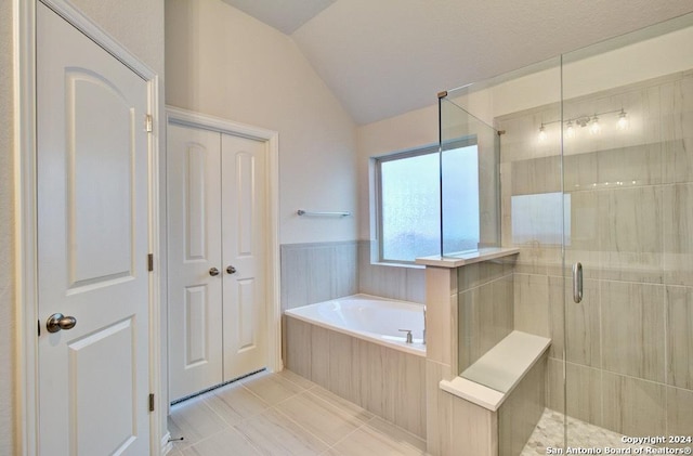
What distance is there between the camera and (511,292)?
214 centimetres

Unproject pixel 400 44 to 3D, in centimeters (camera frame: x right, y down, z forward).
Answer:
(42, -145, 241)

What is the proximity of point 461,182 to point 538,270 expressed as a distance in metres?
0.83

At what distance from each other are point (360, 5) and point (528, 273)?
233 centimetres

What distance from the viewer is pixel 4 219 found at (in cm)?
89

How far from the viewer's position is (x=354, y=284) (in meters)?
3.32

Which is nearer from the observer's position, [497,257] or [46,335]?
[46,335]

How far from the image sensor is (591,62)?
183cm

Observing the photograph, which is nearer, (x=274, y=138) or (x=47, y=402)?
(x=47, y=402)

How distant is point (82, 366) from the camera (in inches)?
45.8

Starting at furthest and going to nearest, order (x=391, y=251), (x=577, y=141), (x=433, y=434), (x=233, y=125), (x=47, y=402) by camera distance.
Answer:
(x=391, y=251)
(x=233, y=125)
(x=577, y=141)
(x=433, y=434)
(x=47, y=402)

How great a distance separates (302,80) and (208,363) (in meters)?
2.53

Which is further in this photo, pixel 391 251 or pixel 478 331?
pixel 391 251

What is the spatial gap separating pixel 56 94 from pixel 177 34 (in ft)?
4.29

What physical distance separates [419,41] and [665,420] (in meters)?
2.82

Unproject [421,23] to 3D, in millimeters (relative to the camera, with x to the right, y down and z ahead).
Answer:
(545, -1482, 2211)

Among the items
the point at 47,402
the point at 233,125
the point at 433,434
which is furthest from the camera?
the point at 233,125

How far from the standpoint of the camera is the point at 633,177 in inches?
70.1

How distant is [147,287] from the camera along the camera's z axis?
59.9 inches

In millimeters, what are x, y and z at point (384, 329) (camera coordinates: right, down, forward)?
(351, 929, 2787)

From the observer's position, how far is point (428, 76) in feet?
8.27

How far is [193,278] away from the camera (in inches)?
86.2

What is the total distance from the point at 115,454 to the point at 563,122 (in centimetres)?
305
